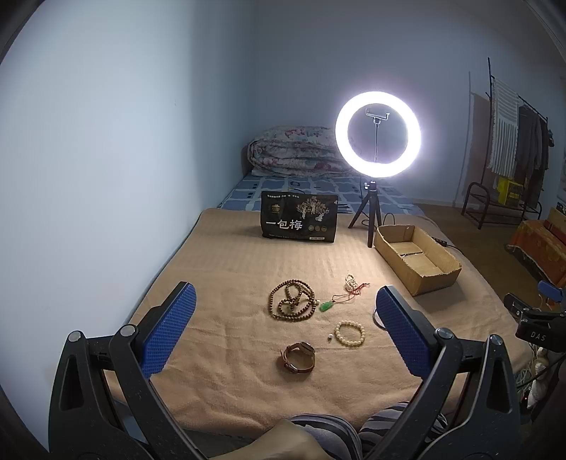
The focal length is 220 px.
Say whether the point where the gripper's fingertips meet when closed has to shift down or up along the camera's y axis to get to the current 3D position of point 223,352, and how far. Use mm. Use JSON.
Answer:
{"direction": "down", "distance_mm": 200}

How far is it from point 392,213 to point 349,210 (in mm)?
209

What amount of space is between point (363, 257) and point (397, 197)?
28.25 inches

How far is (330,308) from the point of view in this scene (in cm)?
43.6

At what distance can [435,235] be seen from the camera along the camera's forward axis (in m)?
0.71

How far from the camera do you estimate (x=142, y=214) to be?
1.493ft

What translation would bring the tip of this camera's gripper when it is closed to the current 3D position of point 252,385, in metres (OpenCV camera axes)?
(-0.051, 0.228, 0.150)

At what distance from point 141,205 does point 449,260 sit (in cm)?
83.2

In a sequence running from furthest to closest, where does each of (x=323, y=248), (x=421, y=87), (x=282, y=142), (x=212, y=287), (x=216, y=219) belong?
(x=421, y=87) → (x=282, y=142) → (x=216, y=219) → (x=323, y=248) → (x=212, y=287)

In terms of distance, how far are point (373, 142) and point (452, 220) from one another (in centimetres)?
168.6

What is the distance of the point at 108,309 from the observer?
1.028 feet

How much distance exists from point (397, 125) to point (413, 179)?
1.64m

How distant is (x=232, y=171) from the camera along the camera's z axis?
1194 millimetres

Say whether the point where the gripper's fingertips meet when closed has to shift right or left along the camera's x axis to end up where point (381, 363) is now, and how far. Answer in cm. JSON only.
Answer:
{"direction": "right", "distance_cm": 17.6}

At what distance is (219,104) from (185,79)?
0.35 m

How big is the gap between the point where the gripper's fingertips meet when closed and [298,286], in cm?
38.6

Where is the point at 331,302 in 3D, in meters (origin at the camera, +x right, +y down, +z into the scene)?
(0.103, 0.172, 0.447)

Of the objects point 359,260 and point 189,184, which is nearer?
point 359,260

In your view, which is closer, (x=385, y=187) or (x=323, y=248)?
(x=323, y=248)

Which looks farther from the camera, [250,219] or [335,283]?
[250,219]

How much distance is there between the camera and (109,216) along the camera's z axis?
13.35 inches

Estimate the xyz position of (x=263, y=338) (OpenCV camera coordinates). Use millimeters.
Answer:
(-38, 217, 371)

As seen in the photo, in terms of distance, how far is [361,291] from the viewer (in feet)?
1.56

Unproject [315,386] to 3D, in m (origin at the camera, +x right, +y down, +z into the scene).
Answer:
(0.051, 0.265, 0.279)

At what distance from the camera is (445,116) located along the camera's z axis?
1.51 m

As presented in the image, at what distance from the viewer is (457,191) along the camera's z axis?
72.34 inches

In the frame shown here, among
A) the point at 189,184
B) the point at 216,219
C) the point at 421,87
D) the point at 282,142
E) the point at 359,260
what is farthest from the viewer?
the point at 421,87
